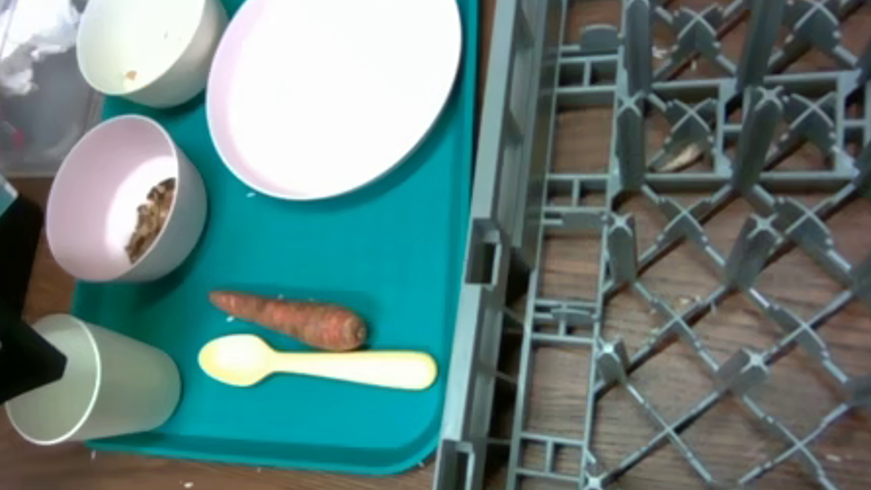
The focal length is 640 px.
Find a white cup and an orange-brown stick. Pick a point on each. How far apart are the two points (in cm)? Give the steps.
White cup: pixel (114, 397), depth ≈ 37.1 cm
Orange-brown stick: pixel (317, 323), depth ≈ 37.7 cm
Offset in the image plane ≈ 12.7 cm
Depth offset = 37.7 - 37.1 = 0.6 cm
Distance = √(offset in the image plane² + depth offset²) = √(12.7² + 0.6²) = 12.7 cm
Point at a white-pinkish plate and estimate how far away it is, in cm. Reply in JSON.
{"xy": [334, 67], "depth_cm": 43.5}
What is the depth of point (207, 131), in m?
0.47
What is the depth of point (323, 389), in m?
0.40
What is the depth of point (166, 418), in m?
0.43
